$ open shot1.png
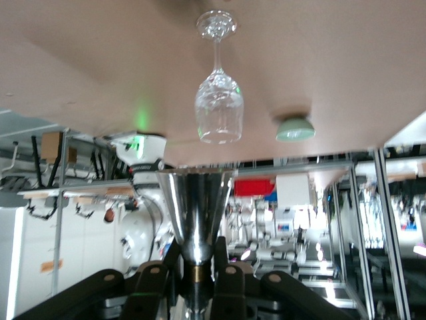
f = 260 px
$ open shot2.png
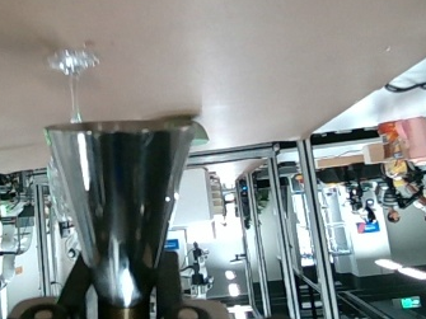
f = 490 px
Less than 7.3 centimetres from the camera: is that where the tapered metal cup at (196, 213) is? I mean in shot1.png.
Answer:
No
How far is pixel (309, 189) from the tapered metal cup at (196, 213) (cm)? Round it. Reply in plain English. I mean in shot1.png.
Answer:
Close to 229 centimetres.
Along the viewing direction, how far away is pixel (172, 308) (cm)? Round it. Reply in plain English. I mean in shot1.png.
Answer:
The camera is 13 centimetres from pixel (172, 308).
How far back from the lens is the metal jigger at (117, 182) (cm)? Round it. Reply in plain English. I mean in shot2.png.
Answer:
The camera is 13 centimetres from the metal jigger at (117, 182).
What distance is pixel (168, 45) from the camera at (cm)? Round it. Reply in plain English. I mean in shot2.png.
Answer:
It's 59 centimetres away.
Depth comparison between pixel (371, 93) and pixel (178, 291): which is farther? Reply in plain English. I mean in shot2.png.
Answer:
Pixel (371, 93), by depth.
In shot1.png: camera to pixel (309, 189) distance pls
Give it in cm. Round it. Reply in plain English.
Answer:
225 centimetres from the camera.
